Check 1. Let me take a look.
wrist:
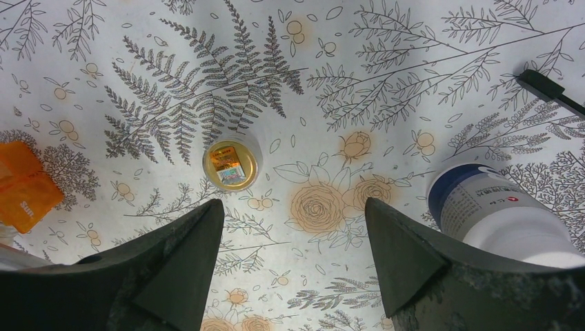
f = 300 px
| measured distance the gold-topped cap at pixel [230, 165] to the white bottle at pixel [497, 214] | 15 centimeters |
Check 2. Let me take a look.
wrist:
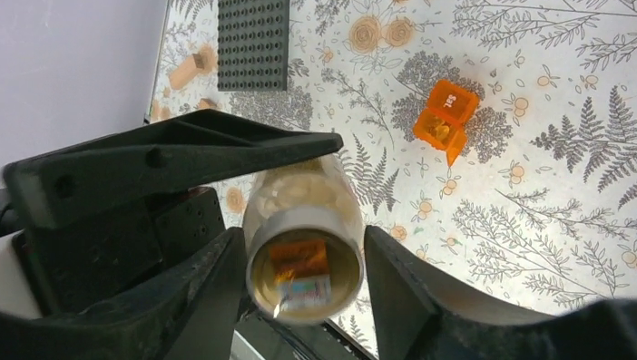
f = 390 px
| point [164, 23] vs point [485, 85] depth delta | 31 centimeters |
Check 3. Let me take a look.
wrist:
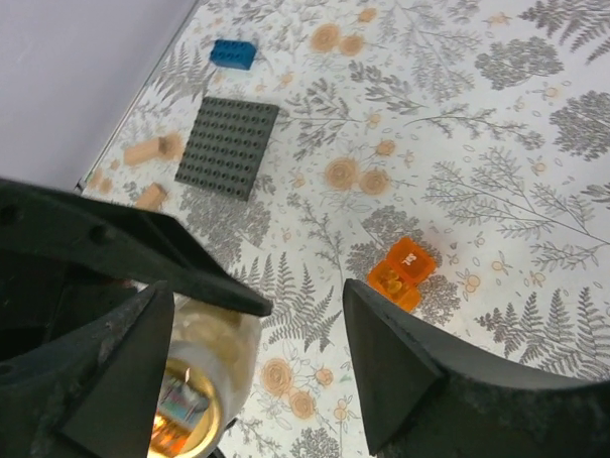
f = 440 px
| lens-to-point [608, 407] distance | 4 centimeters |
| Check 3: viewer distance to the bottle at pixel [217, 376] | 14 centimeters |
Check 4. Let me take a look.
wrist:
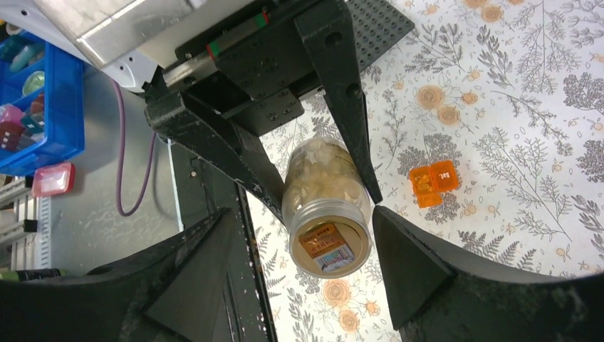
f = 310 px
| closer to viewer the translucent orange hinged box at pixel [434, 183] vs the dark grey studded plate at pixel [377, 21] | the translucent orange hinged box |
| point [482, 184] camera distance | 42 centimeters |
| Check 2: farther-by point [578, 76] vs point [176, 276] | 23 centimeters |
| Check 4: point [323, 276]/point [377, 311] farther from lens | point [377, 311] |
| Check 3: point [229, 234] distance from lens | 55 centimeters |
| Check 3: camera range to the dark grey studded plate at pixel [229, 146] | 57 centimeters |
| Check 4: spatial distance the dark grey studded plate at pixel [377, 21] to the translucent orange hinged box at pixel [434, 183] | 30 centimeters |
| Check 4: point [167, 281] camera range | 8 centimeters |
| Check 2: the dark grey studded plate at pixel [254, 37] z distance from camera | 52 centimeters |
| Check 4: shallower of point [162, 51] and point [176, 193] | point [162, 51] |
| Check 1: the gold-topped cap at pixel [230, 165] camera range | 20 centimeters |
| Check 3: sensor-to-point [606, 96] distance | 41 centimeters |
